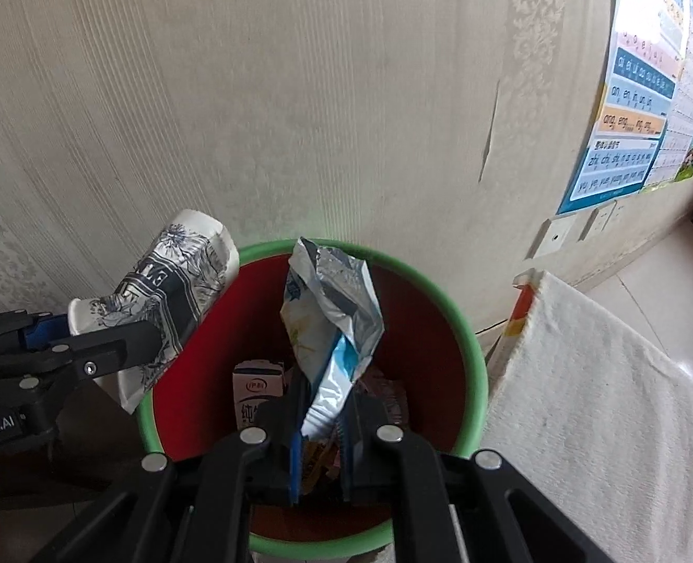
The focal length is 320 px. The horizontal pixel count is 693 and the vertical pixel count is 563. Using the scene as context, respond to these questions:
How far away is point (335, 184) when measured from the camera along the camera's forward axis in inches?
10.03

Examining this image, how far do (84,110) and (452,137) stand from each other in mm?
285

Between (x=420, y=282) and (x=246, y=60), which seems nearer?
(x=246, y=60)

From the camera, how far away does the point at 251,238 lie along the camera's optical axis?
0.871ft

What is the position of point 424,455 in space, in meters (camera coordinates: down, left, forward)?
(0.043, -0.021, 0.071)

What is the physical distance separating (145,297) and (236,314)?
0.616 feet

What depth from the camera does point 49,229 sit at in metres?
0.170

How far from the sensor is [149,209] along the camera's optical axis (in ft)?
0.669

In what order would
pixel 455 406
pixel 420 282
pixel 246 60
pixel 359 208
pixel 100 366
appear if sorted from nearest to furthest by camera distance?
pixel 100 366, pixel 246 60, pixel 455 406, pixel 420 282, pixel 359 208

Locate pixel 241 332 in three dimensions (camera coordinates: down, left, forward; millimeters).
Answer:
(51, 105, 308)

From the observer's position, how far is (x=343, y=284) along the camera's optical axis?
0.116 meters

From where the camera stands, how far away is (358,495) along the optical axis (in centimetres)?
6.6

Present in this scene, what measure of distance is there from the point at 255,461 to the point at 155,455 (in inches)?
1.03

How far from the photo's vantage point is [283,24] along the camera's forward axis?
14.5 cm

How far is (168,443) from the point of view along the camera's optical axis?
7.25 inches

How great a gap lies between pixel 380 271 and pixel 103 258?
0.236 metres

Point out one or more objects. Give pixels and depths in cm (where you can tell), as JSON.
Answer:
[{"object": "milk carton", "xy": [258, 393]}, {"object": "pale patterned wall", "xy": [271, 95], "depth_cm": 18.0}, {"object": "colourful poster", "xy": [636, 101]}]

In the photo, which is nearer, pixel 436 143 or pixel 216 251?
pixel 216 251
